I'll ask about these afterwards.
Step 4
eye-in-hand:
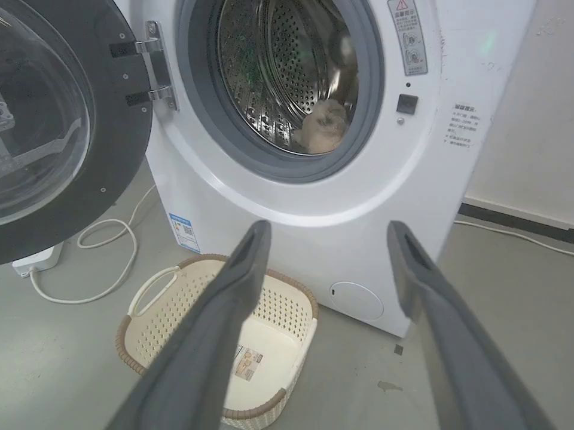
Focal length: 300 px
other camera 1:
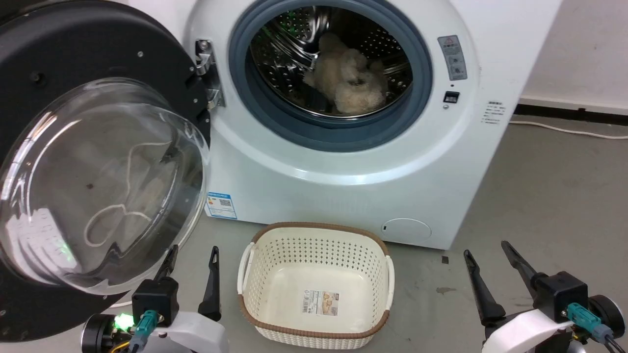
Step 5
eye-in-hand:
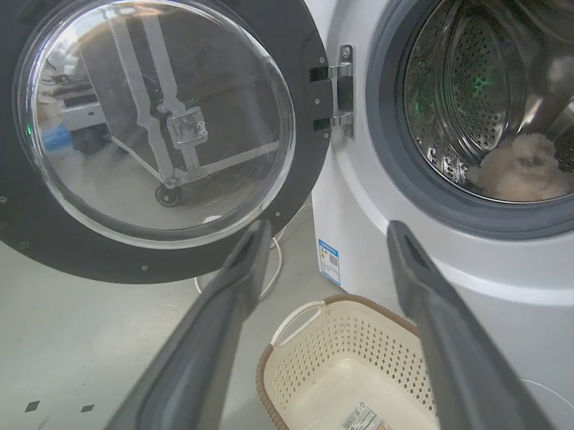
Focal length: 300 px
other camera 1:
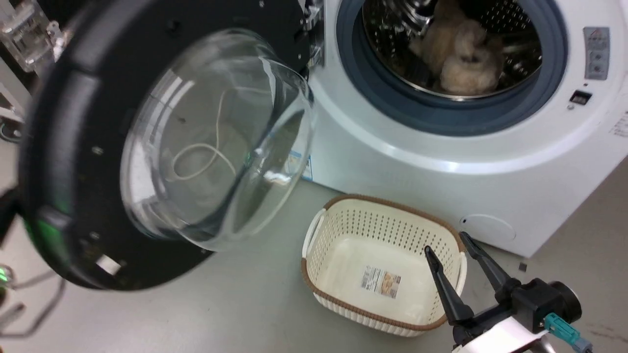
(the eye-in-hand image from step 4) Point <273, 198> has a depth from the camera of fifty-five centimetres.
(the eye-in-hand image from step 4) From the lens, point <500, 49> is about twenty-five centimetres away.
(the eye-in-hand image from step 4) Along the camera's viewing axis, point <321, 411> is fifty-one centimetres out.
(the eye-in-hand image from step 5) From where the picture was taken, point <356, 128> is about forty-eight centimetres away.
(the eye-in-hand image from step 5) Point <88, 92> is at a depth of thirty-five centimetres.
